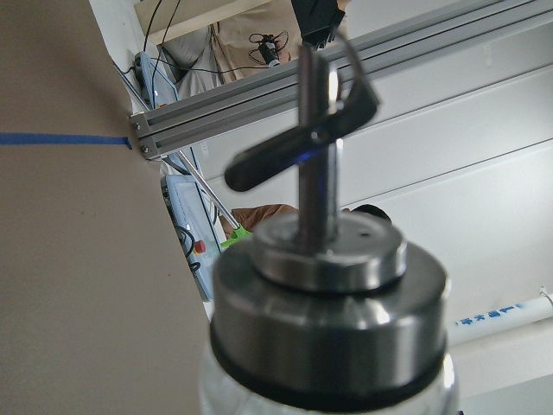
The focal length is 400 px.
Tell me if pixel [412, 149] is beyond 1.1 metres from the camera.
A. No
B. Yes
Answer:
B. Yes
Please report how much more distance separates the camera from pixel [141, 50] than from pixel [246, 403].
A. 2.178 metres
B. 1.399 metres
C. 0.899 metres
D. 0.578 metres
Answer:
C. 0.899 metres
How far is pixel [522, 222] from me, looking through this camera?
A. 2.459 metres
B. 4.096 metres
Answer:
A. 2.459 metres
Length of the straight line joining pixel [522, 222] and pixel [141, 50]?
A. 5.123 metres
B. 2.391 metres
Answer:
B. 2.391 metres
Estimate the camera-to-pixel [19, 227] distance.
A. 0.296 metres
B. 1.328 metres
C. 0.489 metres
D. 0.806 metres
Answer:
A. 0.296 metres
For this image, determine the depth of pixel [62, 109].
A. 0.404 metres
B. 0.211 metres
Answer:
A. 0.404 metres
